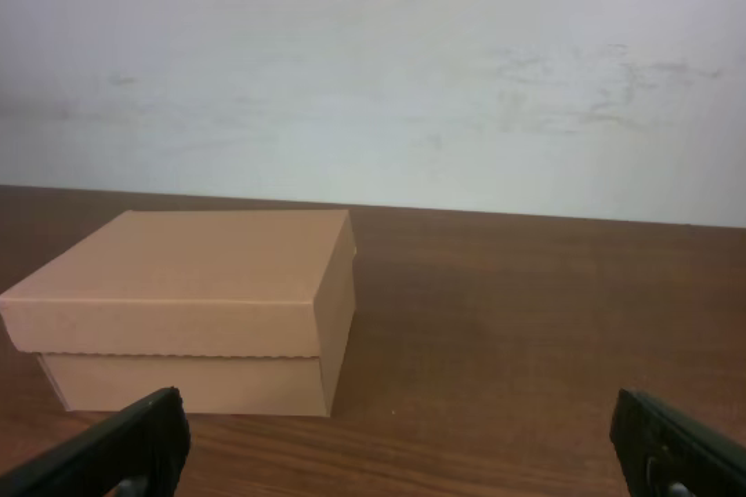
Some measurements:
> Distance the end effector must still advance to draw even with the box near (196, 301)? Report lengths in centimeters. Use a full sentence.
The box near (196, 301) lies ahead of the gripper tips, along the gripper axis, by 15.4 centimetres.
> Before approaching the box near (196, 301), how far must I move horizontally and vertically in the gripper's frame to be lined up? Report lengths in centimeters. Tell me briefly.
Go 12.3 centimetres left and 6.8 centimetres down.
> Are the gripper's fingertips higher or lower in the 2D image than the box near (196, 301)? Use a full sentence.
The gripper's fingertips are lower in the 2D image.
